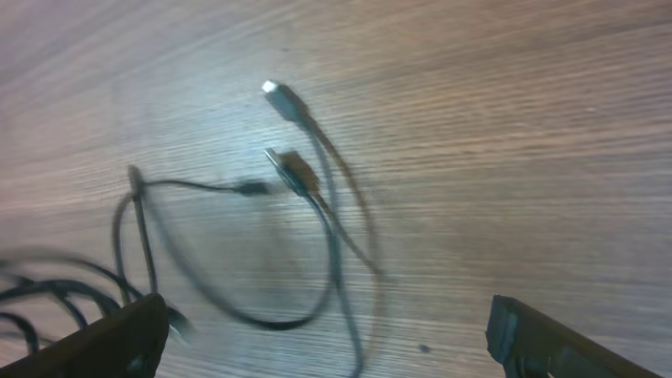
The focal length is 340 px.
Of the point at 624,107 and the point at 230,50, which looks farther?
the point at 230,50

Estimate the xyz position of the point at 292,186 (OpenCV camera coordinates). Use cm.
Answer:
(-2.5, -0.1, 21.3)

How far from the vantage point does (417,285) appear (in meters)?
0.186

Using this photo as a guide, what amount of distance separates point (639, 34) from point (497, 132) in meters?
0.067

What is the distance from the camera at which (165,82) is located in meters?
0.252

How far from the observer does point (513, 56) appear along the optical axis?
6.37 inches

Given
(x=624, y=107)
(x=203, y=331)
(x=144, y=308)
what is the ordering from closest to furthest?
(x=144, y=308)
(x=624, y=107)
(x=203, y=331)

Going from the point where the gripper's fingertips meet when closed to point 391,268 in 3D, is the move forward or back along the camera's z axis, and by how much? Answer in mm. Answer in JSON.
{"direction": "forward", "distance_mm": 96}

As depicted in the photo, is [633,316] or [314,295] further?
[314,295]

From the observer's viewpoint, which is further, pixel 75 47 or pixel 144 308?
pixel 75 47

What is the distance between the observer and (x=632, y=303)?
0.488 feet

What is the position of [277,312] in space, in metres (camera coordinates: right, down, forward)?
(-0.036, 0.081, 0.223)

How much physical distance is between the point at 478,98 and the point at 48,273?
400 millimetres

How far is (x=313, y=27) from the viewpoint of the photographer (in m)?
0.202

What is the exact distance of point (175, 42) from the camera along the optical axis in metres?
0.246

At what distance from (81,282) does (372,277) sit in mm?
275

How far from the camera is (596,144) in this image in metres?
0.151

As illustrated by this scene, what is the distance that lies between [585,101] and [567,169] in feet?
0.103

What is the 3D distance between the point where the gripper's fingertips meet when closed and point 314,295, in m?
0.121

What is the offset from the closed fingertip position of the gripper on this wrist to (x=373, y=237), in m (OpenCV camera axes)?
(0.023, -0.007, 0.100)

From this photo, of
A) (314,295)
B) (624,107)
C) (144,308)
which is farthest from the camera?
(314,295)

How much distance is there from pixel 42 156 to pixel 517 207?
1.303ft

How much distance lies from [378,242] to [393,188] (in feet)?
0.104

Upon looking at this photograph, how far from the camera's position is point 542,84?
158mm

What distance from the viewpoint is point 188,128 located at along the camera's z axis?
24.5 cm

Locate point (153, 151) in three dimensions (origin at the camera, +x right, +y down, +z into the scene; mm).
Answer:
(-137, -28, 260)

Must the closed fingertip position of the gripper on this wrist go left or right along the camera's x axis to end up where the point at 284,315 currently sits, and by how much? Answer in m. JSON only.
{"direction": "left", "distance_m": 0.031}
